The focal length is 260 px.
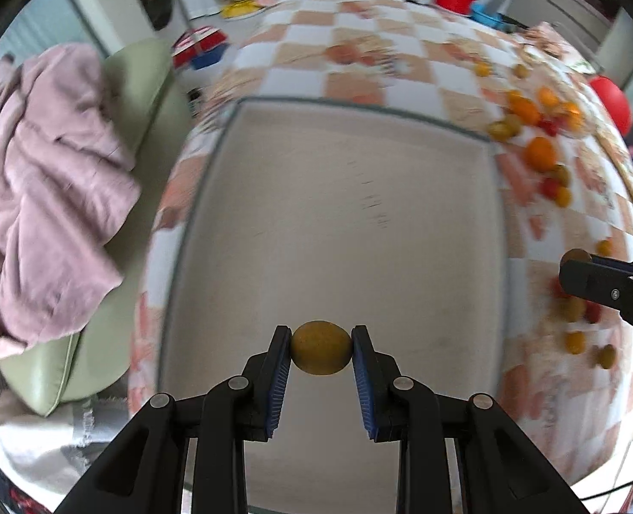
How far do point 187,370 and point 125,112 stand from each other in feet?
1.942

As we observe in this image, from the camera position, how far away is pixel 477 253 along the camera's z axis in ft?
0.569

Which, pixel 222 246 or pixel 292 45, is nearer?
pixel 222 246

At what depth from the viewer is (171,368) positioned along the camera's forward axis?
136mm

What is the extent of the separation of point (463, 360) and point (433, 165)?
153 millimetres

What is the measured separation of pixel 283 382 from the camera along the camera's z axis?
91mm

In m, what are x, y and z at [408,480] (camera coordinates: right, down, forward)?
(0.020, 0.049, 0.040)

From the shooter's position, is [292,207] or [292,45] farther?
[292,45]

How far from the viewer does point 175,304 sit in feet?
0.464

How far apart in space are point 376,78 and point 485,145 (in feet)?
0.462

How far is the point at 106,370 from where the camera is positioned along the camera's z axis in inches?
17.54

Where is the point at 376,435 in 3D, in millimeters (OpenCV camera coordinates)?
(18, 54, 65)

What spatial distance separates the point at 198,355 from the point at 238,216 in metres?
0.104

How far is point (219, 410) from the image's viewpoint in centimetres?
6.3

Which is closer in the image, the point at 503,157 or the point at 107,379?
the point at 503,157

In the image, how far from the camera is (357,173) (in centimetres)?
19.3

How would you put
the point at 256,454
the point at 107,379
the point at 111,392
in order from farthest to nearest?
the point at 111,392, the point at 107,379, the point at 256,454

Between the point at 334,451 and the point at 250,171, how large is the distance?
0.216m

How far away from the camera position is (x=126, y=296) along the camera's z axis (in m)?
0.498

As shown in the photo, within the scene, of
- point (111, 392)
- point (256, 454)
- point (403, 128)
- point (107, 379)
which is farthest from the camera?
point (111, 392)

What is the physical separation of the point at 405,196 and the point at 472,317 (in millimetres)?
102

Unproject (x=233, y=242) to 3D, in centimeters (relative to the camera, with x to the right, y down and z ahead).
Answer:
(-5.9, -1.0, 18.3)

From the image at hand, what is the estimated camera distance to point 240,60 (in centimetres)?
24.6
